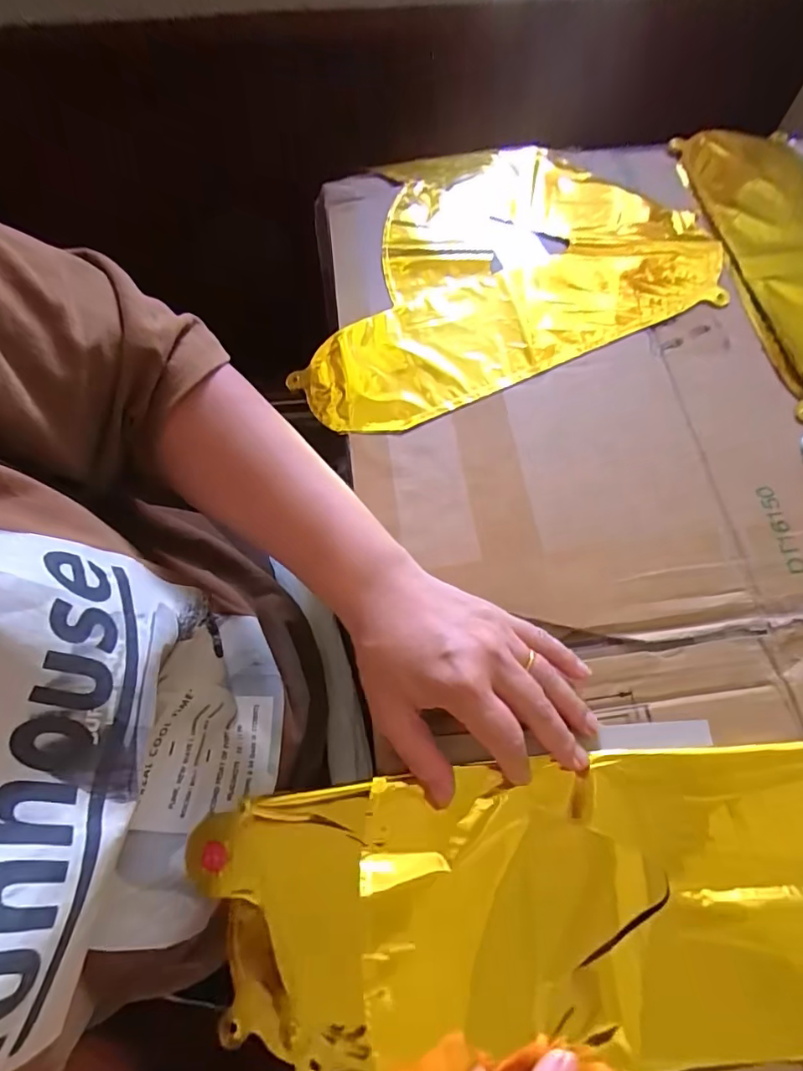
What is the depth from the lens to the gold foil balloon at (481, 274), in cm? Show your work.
Opposite edges: (286, 383), (700, 220)
Physical size across the view ≈ 38.6 cm
Apparent size = √((700 − 286)² + (383 − 220)²) = 445 px
Focal length ≈ 510 px
Depth = focal length × physical size / apparent size = 510 × 38.6 / 445 = 44.2 cm
